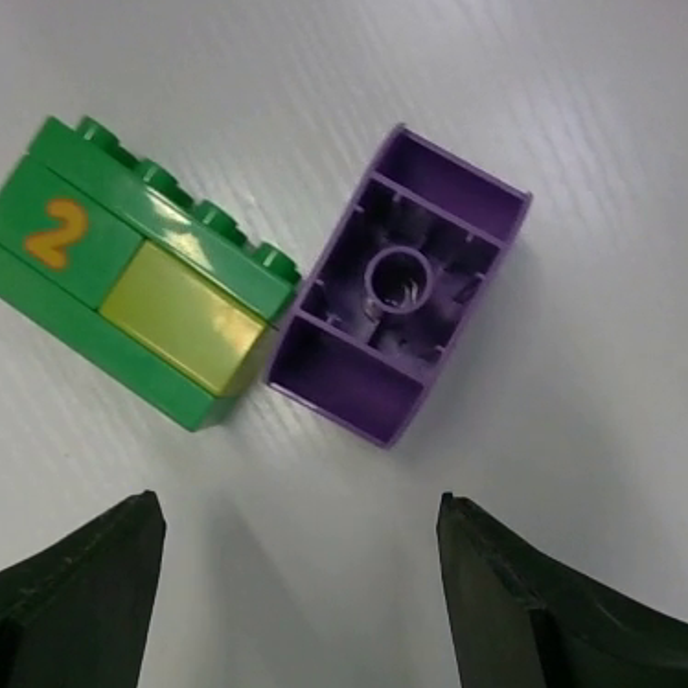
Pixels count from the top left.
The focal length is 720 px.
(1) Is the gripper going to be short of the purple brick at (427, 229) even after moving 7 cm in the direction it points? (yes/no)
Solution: No.
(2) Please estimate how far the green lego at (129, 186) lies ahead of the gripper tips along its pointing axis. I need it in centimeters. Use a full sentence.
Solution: Along the gripper's pointing direction, the green lego at (129, 186) lies ahead of the fingertips by 5.5 cm.
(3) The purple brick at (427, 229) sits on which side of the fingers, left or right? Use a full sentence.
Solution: To grasp the purple brick at (427, 229), the jaws have to slide right.
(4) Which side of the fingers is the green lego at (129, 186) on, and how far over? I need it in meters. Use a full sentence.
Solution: For the fingers to line up with the green lego at (129, 186), the hand should shift 0.035 m to the left.
